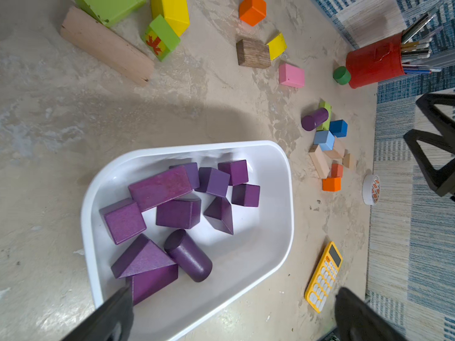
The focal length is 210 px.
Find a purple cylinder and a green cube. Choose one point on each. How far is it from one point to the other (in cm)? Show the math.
Purple cylinder: pixel (188, 256), depth ≈ 22.8 cm
Green cube: pixel (161, 39), depth ≈ 20.9 cm
Difference in the image plane ≈ 21.3 cm
Depth difference = 22.8 - 20.9 = 1.9 cm
Distance = sqrt(difference in the image plane^2 + depth difference^2) = sqrt(21.3^2 + 1.9^2) = 21.4 cm
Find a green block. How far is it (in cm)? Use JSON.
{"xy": [324, 127], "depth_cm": 43.5}
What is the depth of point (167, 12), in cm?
20.8
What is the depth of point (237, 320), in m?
0.318
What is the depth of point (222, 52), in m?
0.284
